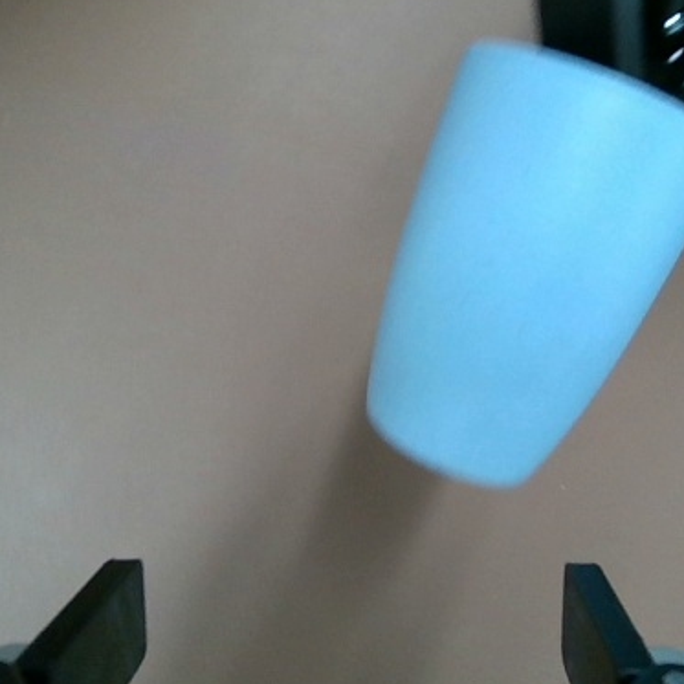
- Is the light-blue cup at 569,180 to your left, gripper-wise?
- no
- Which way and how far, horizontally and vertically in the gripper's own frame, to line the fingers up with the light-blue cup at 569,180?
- right 5.7 centimeters, then up 9.4 centimeters
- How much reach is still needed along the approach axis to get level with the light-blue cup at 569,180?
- ~4.4 centimeters
